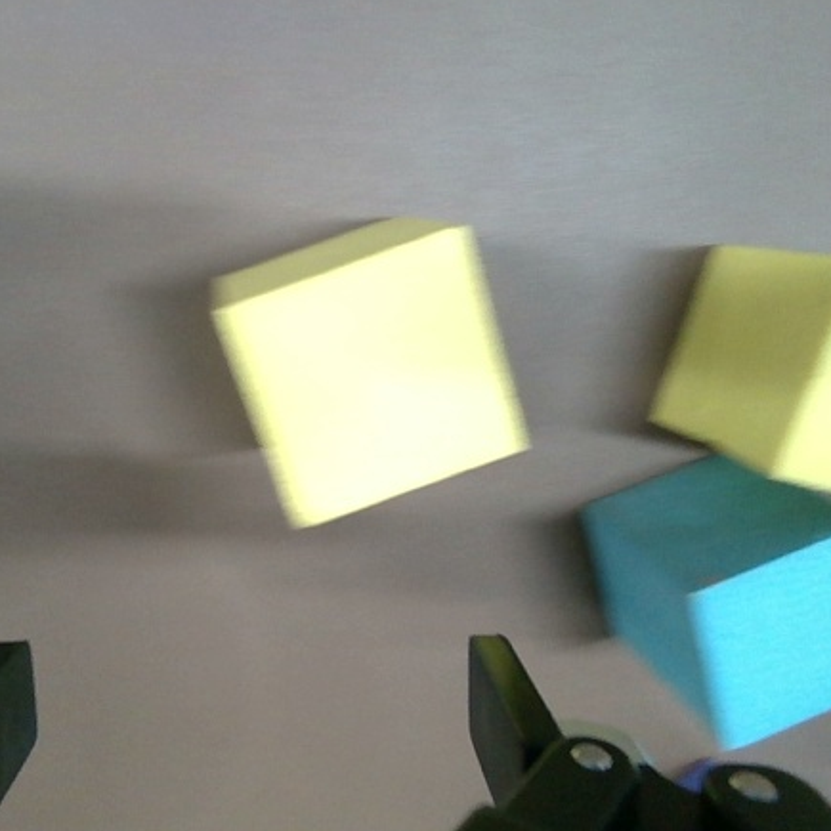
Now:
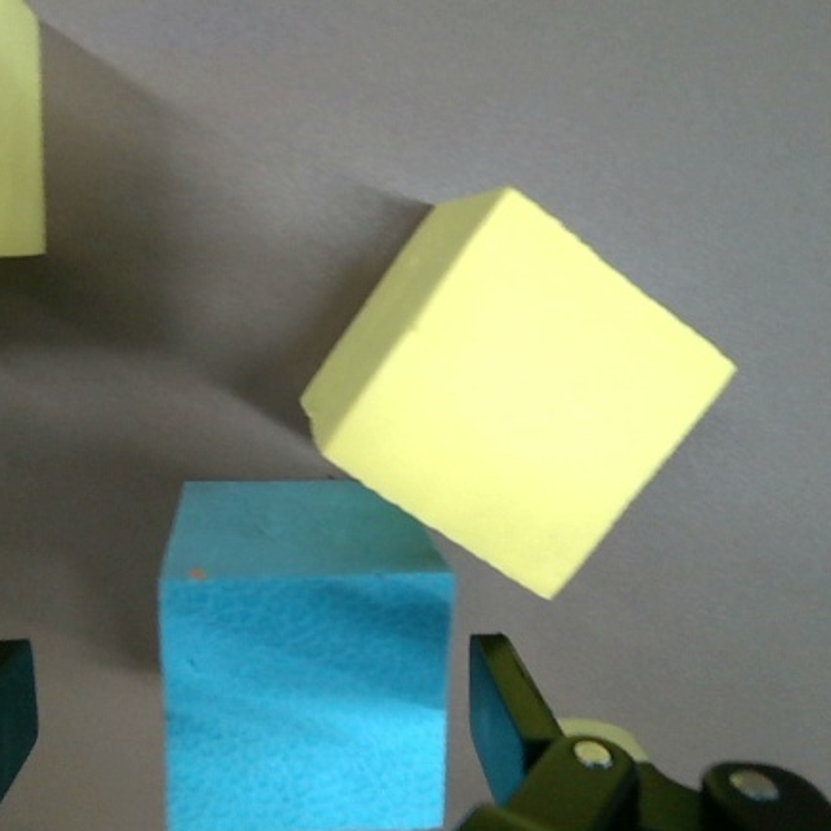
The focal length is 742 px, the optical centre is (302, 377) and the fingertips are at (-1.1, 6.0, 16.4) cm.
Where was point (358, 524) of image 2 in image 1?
[752, 500]
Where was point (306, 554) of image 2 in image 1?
[754, 538]
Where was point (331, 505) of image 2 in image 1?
[712, 489]
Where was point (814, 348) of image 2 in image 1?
out of view
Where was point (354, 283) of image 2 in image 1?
[660, 316]
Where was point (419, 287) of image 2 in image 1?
[791, 334]
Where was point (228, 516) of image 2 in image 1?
[654, 523]
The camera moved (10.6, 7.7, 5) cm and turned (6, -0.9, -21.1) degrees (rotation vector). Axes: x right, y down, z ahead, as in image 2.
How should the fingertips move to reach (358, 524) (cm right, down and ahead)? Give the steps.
Match in image 1: (752, 500)
Lens distortion: small
Without the rotation = (752, 500) rotated by (-6, 0.9, 21.1) degrees = (691, 746)
Disparity in x = 691 − 358 = 333 px
Pixels from centre = 691 − 302 = 389 px
Depth = (focal length × move right − pixels from centre × move ahead) ÷ disparity = (742 × 10.6 − 389 × 5) ÷ 333 = (7865.2 − 1945) ÷ 333 = 5920.2 ÷ 333 = 17.8 cm
Right of the camera = (x − centre x) × depth ÷ focal length = (358 − 302) × 17.8 ÷ 742 = 1.3 cm
Down from the camera = (y − centre y) × depth ÷ focal length = (524 − 377) × 17.8 ÷ 742 = 3.5 cm
Offset = (right, down, depth) − fingertips = (1.3, 3.5, 17.8) − (-1.1, 6.0, 16.4) = (2.4, -2.5, 1.4) cm
Between the fingers? no
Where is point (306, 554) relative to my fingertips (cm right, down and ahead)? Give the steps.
Match in image 1: (754, 538)
Lens distortion: small
Without the rotation = (754, 538) rotated by (-6, 0.9, 21.1) degrees = (681, 786)
Disparity in x = 681 − 306 = 375 px
Pixels from centre = 681 − 302 = 379 px
Depth = (focal length × move right − pixels from centre × move ahead) ÷ disparity = (742 × 10.6 − 379 × 5) ÷ 375 = (7865.2 − 1895) ÷ 375 = 5970.2 ÷ 375 = 15.9 cm
Right of the camera = (x − centre x) × depth ÷ focal length = (306 − 302) × 15.9 ÷ 742 = 0.1 cm
Down from the camera = (y − centre y) × depth ÷ focal length = (554 − 377) × 15.9 ÷ 742 = 3.8 cm
Offset = (right, down, depth) − fingertips = (0.1, 3.8, 15.9) − (-1.1, 6.0, 16.4) = (1.2, -2.2, -0.5) cm
Between the fingers? no
